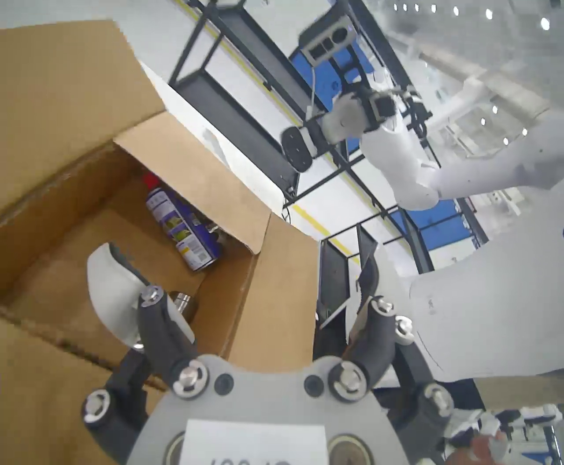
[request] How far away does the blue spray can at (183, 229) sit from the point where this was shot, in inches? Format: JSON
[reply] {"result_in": 14.1}
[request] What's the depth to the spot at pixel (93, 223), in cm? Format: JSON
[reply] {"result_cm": 31.3}
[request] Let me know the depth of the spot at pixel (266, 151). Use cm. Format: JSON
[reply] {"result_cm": 120.3}
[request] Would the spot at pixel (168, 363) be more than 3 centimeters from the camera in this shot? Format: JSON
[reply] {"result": true}
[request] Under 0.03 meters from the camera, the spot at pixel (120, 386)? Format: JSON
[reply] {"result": false}
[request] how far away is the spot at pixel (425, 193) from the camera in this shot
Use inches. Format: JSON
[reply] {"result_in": 18.9}
